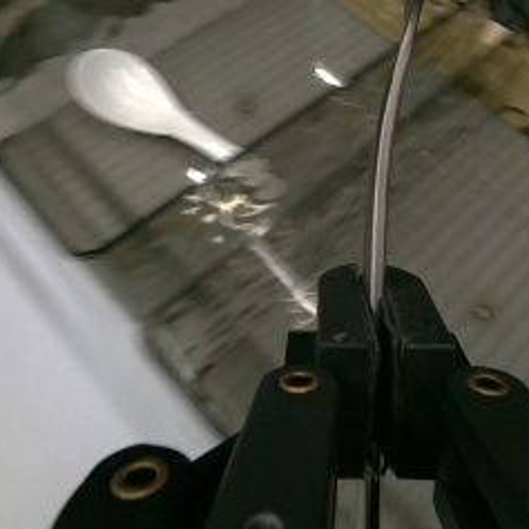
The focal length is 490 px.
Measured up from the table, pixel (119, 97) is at 0.6 inches.
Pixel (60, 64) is 0.0 inches above the table.
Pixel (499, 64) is 0.8 inches above the table.
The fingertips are 4.8 inches off the table.
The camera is 8.9 inches above the table.
